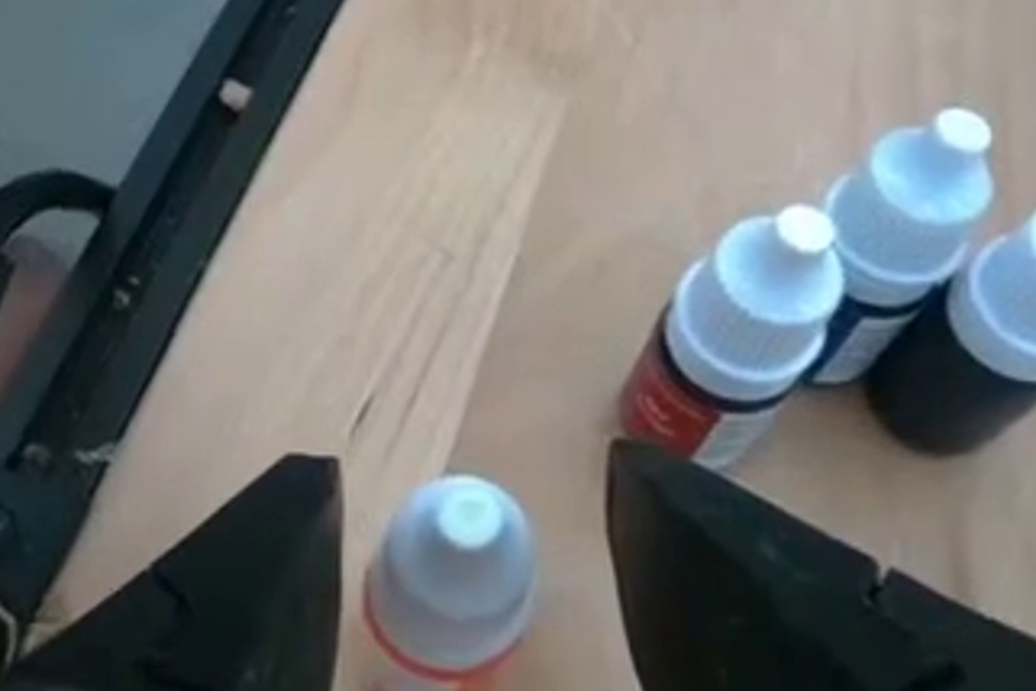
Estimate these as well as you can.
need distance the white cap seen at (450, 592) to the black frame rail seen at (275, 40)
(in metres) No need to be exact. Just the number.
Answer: 0.12
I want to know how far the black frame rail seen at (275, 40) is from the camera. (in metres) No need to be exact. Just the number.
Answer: 0.19
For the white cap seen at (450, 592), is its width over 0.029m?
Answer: no
